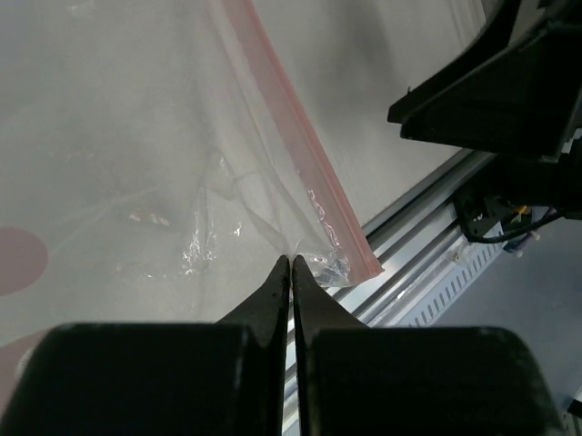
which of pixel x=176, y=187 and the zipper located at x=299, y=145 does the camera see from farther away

zipper located at x=299, y=145

